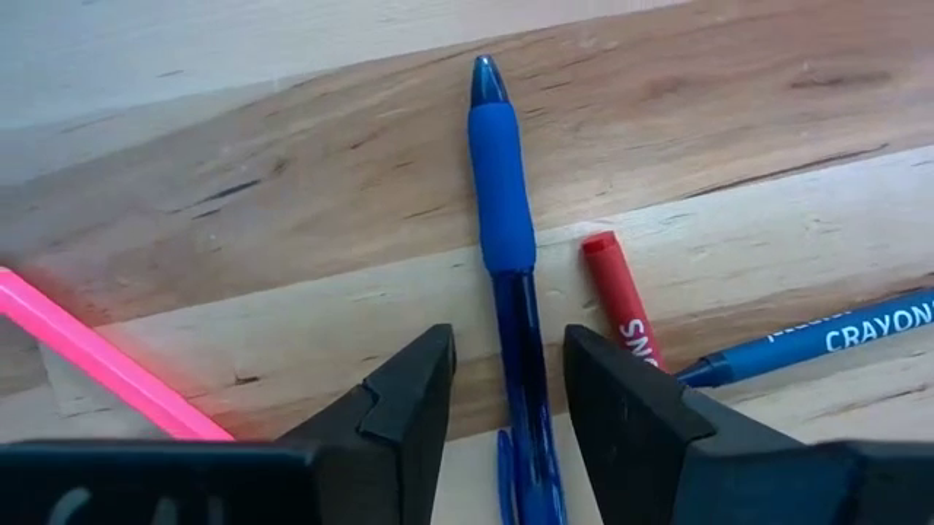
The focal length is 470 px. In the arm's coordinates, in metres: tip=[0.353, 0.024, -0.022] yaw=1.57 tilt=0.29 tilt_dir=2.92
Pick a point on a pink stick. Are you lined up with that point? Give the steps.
Pink stick: at (101, 363)
Spot straight below the gripper: (514, 349)
Error right in the image: about -0.090 m
Error up in the image: about -0.001 m
Image right, in the arm's axes = (cos(yaw), sin(yaw)) = (cos(1.57), sin(1.57)) = (0.001, 1.000)
Image up, in the arm's axes = (-sin(yaw), cos(yaw)) = (-1.000, 0.001)
Move = error right * image right + error up * image up = -0.090 * (0.001, 1.000) + (-0.001) * (-1.000, 0.001) = (0.001, -0.090) m
Goal = tip + move = (0.353, 0.024) + (0.001, -0.090) = (0.354, -0.066) m
Length of the move = sqrt(0.001^2 + (-0.090)^2) = 0.090 m
Lined up (within 0.02 m)? 0.090 >= 0.02, so no
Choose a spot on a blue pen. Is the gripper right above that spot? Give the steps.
Blue pen: at (502, 232)
Spot straight below the gripper: (514, 349)
Error right in the image: about -0.003 m
Error up in the image: about 0.027 m
Image right, in the arm's axes = (cos(yaw), sin(yaw)) = (cos(1.57), sin(1.57)) = (0.001, 1.000)
Image up, in the arm's axes = (-sin(yaw), cos(yaw)) = (-1.000, 0.001)
Move = error right * image right + error up * image up = -0.003 * (0.001, 1.000) + 0.027 * (-1.000, 0.001) = (-0.027, -0.003) m
Goal = tip + move = (0.353, 0.024) + (-0.027, -0.003) = (0.326, 0.021) m
Length of the move = sqrt((-0.027)^2 + (-0.003)^2) = 0.027 m
Lined up (within 0.02 m)? 0.027 >= 0.02, so no
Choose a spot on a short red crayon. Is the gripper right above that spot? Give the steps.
Short red crayon: at (622, 298)
Spot straight below the gripper: (514, 349)
Error right in the image: about 0.024 m
Error up in the image: about 0.012 m
Image right, in the arm's axes = (cos(yaw), sin(yaw)) = (cos(1.57), sin(1.57)) = (0.001, 1.000)
Image up, in the arm's axes = (-sin(yaw), cos(yaw)) = (-1.000, 0.001)
Move = error right * image right + error up * image up = 0.024 * (0.001, 1.000) + 0.012 * (-1.000, 0.001) = (-0.012, 0.024) m
Goal = tip + move = (0.353, 0.024) + (-0.012, 0.024) = (0.341, 0.048) m
Length of the move = sqrt((-0.012)^2 + 0.024^2) = 0.027 m
Lined up (within 0.02 m)? 0.027 >= 0.02, so no
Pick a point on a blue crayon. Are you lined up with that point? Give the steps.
Blue crayon: at (832, 336)
Spot straight below the gripper: (514, 349)
Error right in the image: about 0.072 m
Error up in the image: about 0.003 m
Image right, in the arm's axes = (cos(yaw), sin(yaw)) = (cos(1.57), sin(1.57)) = (0.001, 1.000)
Image up, in the arm's axes = (-sin(yaw), cos(yaw)) = (-1.000, 0.001)
Move = error right * image right + error up * image up = 0.072 * (0.001, 1.000) + 0.003 * (-1.000, 0.001) = (-0.003, 0.072) m
Goal = tip + move = (0.353, 0.024) + (-0.003, 0.072) = (0.350, 0.096) m
Length of the move = sqrt((-0.003)^2 + 0.072^2) = 0.072 m
Lined up (within 0.02 m)? 0.072 >= 0.02, so no
